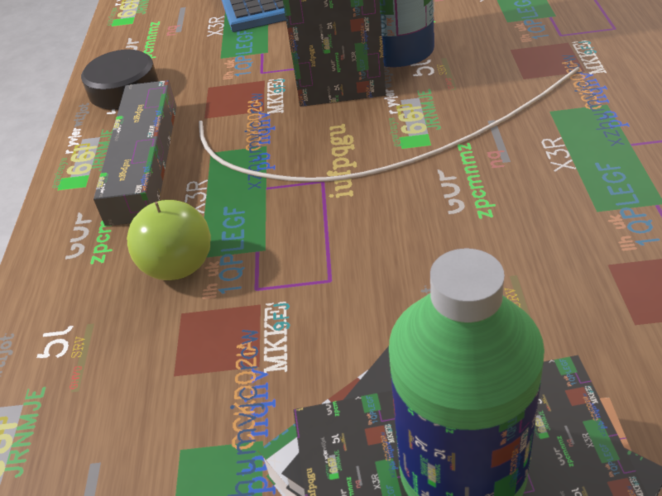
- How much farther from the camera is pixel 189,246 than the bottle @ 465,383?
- 315 mm
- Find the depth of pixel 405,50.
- 871 mm
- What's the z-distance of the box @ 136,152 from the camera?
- 755 mm
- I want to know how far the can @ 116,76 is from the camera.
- 871 mm
